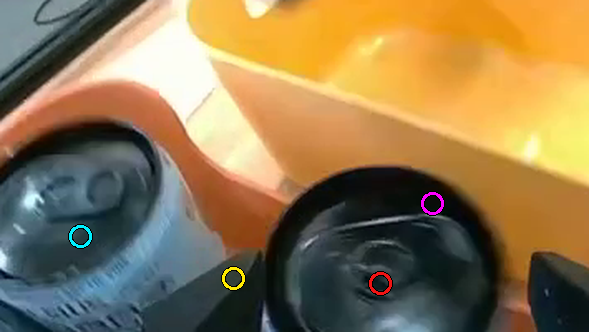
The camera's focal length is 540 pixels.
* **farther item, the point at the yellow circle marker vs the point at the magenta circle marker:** the point at the magenta circle marker
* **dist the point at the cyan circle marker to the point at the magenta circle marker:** 88 mm
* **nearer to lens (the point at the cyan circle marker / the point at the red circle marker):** the point at the red circle marker
